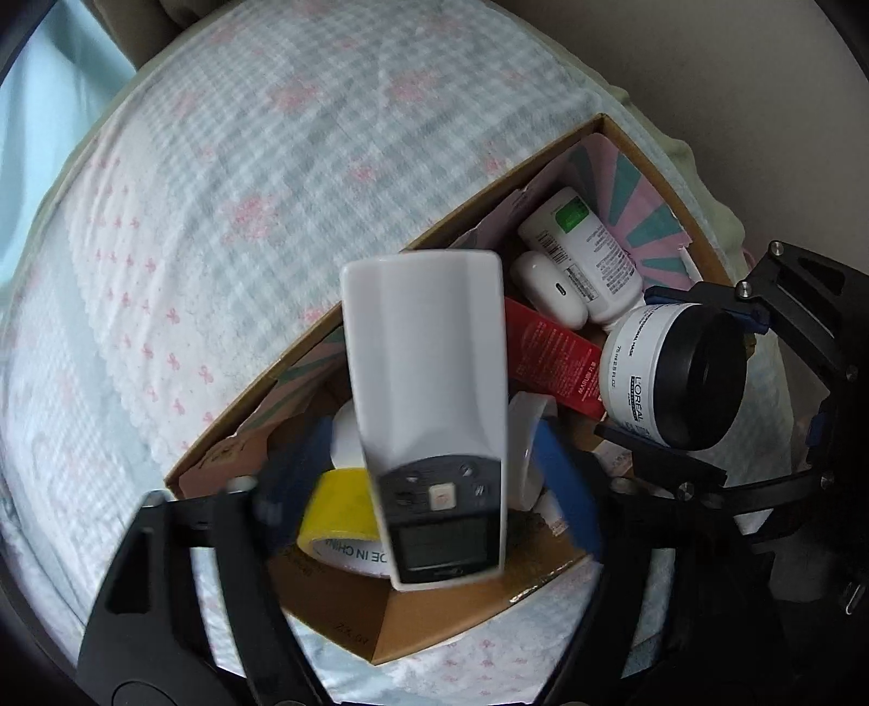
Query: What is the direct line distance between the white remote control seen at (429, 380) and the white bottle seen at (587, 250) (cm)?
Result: Looks like 13.8 cm.
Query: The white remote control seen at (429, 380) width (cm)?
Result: Best guess: 4.8 cm.
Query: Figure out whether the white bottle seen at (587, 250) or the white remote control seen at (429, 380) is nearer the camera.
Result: The closer one is the white remote control.
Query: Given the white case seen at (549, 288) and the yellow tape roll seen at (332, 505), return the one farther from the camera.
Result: That would be the white case.
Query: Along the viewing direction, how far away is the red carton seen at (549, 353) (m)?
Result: About 0.187 m.
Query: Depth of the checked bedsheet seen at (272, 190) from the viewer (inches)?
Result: 8.8 in or so.
